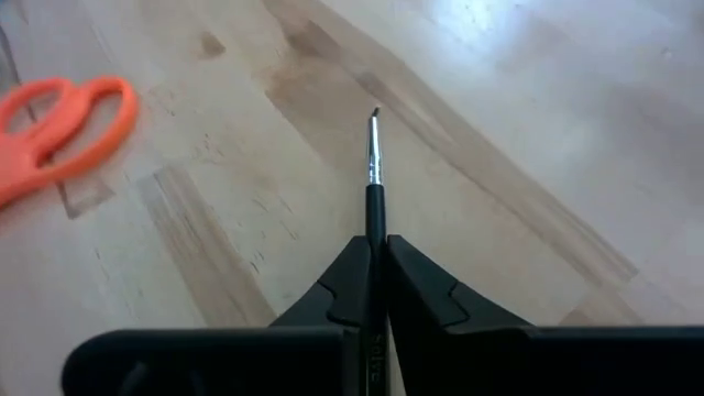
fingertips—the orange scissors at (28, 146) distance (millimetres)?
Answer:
Approximately 143mm.
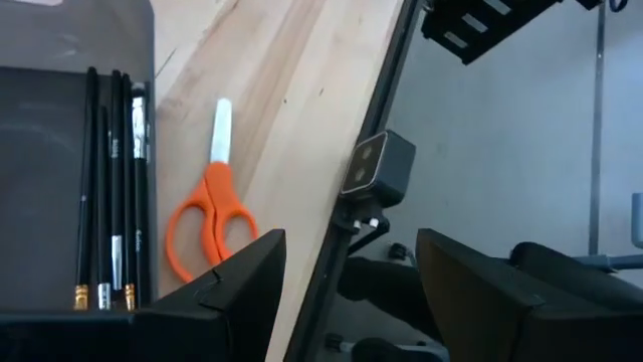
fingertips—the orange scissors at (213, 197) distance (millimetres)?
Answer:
Approximately 132mm.
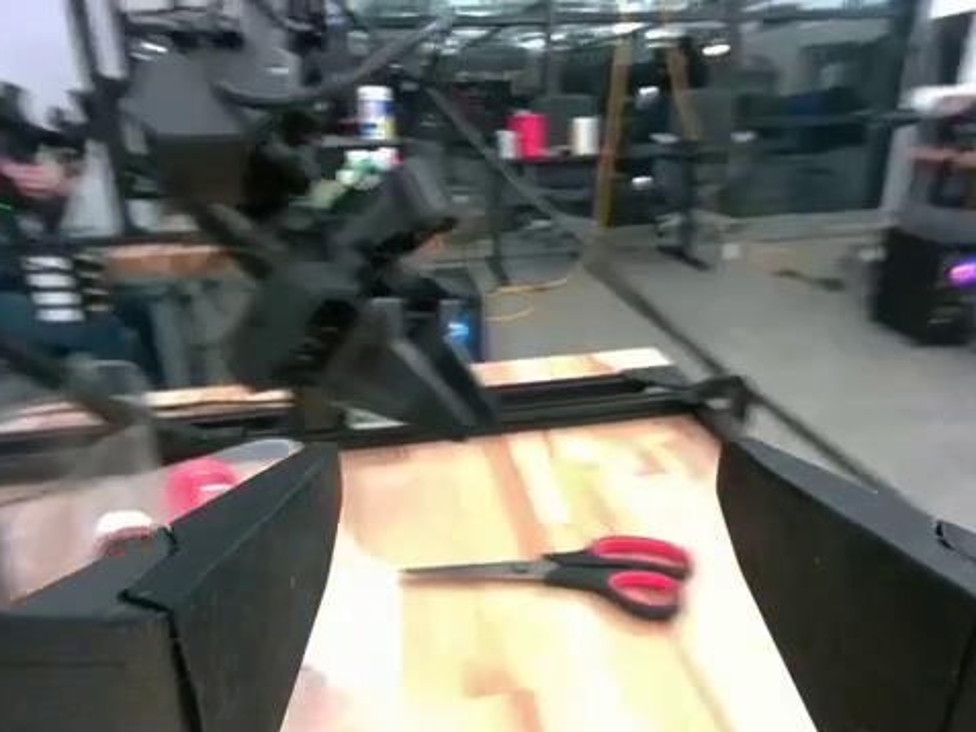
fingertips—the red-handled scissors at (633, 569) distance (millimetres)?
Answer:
Approximately 367mm.
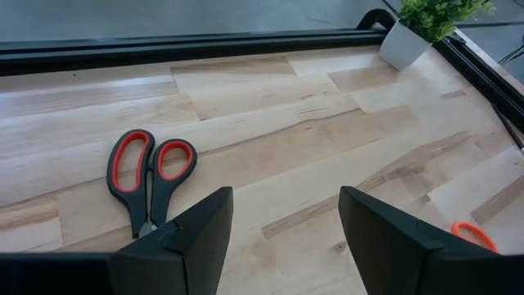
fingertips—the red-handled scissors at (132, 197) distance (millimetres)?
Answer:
Approximately 165mm.
